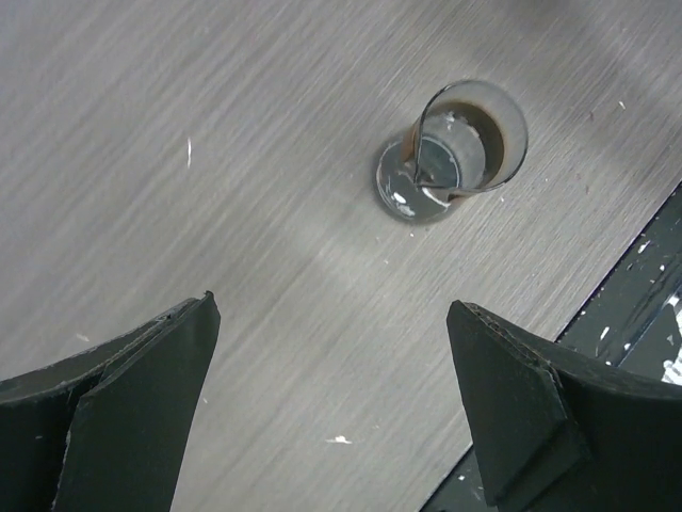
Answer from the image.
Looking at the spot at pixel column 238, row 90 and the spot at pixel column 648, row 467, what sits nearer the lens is the spot at pixel column 648, row 467.
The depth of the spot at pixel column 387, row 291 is 38.5 cm.
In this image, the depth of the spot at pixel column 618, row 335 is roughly 40.5 cm.
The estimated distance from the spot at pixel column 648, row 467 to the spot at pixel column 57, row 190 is 42.9 cm.
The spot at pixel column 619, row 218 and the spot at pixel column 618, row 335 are 11.5 cm apart.
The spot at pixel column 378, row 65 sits 38.9 cm from the camera.
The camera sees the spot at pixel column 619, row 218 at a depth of 40.8 cm.
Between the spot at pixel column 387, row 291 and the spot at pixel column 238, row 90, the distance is 22.7 cm.
